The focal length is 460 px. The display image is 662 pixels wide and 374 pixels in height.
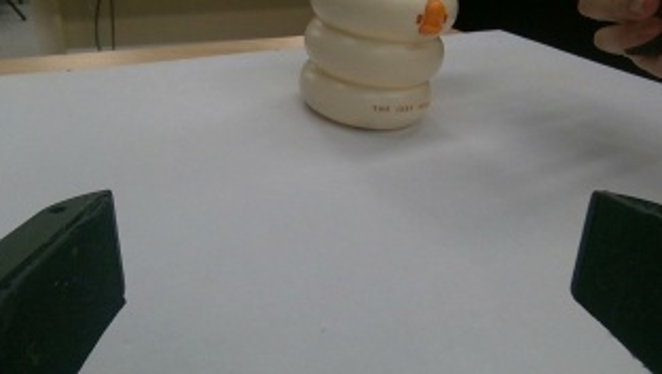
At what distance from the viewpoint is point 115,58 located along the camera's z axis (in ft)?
1.42

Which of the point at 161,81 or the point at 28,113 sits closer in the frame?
the point at 28,113

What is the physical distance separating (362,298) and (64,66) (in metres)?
0.37

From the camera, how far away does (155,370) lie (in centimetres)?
15.0

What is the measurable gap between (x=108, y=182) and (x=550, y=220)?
24.6 centimetres

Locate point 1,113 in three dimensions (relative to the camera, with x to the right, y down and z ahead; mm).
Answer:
(-211, -48, 277)

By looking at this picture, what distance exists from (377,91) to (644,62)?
0.645ft

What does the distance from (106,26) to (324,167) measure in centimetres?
138.1

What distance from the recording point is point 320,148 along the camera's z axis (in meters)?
0.30

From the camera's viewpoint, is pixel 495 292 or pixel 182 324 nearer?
pixel 182 324

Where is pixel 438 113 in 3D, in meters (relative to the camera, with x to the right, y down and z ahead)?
(0.087, -0.060, 0.384)

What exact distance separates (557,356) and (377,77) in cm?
19.8

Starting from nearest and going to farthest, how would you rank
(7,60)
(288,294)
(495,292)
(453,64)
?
(288,294)
(495,292)
(7,60)
(453,64)

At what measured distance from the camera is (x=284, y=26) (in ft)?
5.48

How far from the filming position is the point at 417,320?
0.621 ft

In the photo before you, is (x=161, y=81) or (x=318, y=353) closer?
(x=318, y=353)

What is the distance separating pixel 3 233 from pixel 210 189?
0.10m

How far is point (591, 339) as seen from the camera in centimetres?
19.5

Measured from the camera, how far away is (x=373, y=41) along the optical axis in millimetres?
304

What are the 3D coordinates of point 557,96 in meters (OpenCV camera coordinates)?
(0.219, -0.088, 0.464)

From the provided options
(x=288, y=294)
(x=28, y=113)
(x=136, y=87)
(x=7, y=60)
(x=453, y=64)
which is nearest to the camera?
(x=288, y=294)

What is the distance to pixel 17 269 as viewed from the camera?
2.32 inches

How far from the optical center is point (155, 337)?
0.16m
